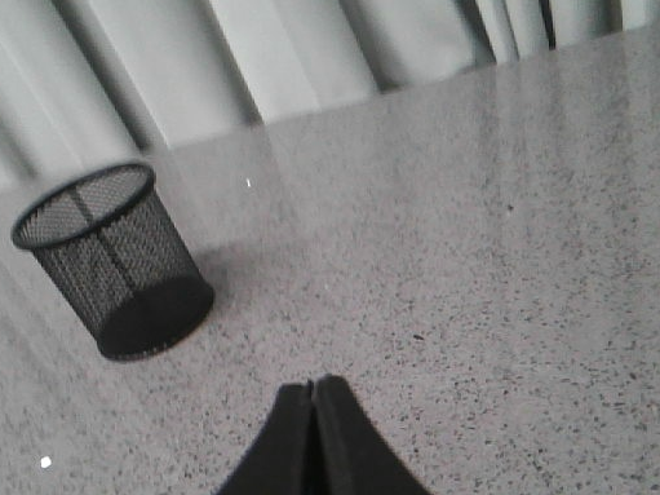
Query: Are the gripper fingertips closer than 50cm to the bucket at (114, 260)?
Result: yep
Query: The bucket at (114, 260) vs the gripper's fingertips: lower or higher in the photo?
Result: higher
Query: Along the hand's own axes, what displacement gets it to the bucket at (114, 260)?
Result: left by 11.0cm, down by 5.7cm, forward by 23.5cm
